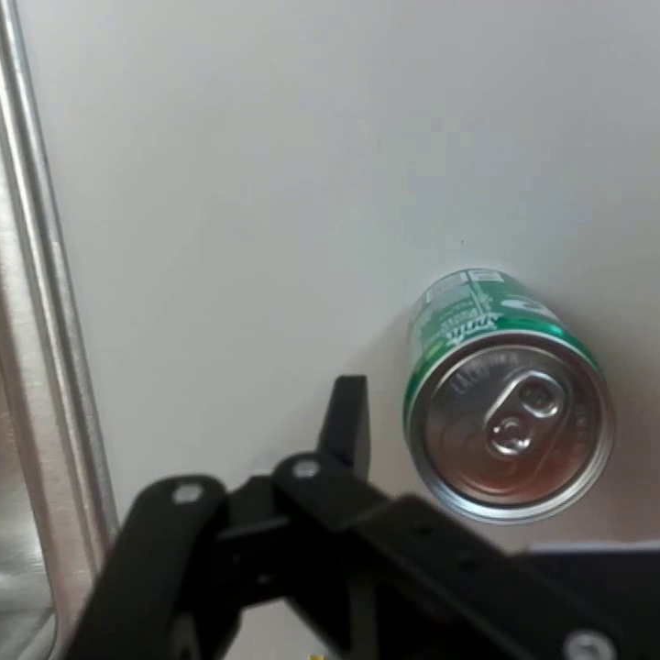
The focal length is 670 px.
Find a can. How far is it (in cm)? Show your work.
Location: (508, 409)
Edges: (404, 396), (607, 396)
Size in pixels = 607 − 404 = 203 px
True size ≈ 5.5 cm
Depth = focal length × true size / size in pixels = 670 × 5.5 / 203 = 18.2 cm
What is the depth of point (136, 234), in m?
0.257
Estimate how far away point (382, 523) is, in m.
0.094
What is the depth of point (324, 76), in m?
0.244
